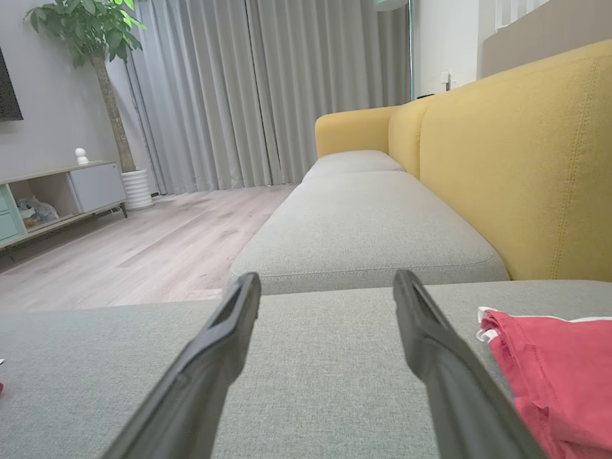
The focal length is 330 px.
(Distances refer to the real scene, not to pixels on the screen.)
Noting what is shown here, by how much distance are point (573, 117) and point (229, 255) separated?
1.530 metres

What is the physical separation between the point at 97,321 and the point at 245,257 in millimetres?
310

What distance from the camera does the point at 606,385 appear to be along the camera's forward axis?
0.684ft

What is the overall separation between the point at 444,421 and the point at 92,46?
379.5cm

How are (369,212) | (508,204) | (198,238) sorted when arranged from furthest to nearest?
(198,238) → (369,212) → (508,204)

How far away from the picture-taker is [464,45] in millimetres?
1755

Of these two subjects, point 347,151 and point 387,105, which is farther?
point 387,105

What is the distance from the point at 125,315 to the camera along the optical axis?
461 mm

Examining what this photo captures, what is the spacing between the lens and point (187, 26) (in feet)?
11.405

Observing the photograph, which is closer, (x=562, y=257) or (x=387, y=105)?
(x=562, y=257)

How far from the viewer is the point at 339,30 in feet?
10.865

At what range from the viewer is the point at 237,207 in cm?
284.6

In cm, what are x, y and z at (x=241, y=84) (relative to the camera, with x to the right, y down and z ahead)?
(-65.5, -149.1, 355.9)

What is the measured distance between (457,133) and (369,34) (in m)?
2.819

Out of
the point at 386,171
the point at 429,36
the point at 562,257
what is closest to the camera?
the point at 562,257

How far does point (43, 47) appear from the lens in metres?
2.698

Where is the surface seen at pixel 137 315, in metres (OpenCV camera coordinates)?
(-0.229, 0.118, 0.452)

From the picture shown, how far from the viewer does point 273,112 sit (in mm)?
3598

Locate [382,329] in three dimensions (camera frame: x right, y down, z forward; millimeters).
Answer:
(83, 110, 350)

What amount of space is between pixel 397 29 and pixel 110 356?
370.2 cm

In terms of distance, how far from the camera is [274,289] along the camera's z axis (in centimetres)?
62.8

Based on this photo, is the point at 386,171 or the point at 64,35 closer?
the point at 386,171

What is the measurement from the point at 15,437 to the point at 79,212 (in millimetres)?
2670
